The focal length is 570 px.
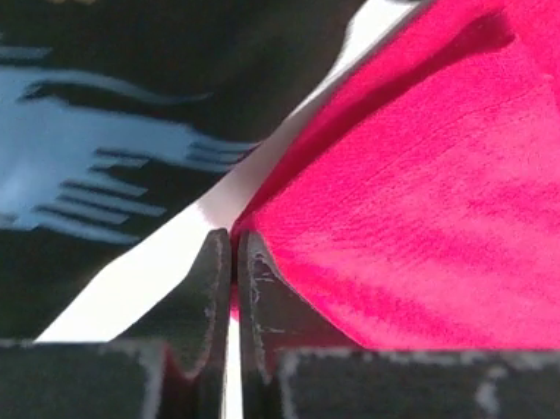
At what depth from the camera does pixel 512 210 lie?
18.1 cm

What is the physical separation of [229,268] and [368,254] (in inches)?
2.55

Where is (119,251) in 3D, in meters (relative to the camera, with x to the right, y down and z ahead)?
(-0.036, 0.009, 0.128)

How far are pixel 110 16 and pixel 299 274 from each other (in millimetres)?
101

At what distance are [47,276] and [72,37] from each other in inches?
2.24

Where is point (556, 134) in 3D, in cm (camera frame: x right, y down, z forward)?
(8.1, -2.2, 17.2)

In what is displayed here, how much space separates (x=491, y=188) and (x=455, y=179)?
0.013m

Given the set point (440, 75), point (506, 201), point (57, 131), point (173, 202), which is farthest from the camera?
point (506, 201)

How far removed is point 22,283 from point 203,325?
5.5 cm

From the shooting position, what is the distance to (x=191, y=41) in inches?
3.81

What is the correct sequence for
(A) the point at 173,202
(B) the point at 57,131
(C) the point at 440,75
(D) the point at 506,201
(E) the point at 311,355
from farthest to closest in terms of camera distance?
(D) the point at 506,201 > (C) the point at 440,75 > (A) the point at 173,202 > (B) the point at 57,131 > (E) the point at 311,355

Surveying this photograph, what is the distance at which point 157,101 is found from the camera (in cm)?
10.4

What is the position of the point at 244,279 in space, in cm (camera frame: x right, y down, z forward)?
(-0.7, 1.3, 11.2)

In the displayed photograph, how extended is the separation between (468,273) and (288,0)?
0.122m

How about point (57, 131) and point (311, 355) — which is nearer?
point (311, 355)

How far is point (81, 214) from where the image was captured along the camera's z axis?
0.116 meters

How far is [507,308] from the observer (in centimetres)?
20.0

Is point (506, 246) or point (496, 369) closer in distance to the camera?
point (496, 369)

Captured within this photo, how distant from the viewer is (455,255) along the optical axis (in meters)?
0.184

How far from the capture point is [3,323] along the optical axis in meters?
0.126

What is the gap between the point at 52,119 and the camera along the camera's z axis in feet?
0.324

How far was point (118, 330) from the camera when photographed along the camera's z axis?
0.527 ft

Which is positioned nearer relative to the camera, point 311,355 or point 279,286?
point 311,355
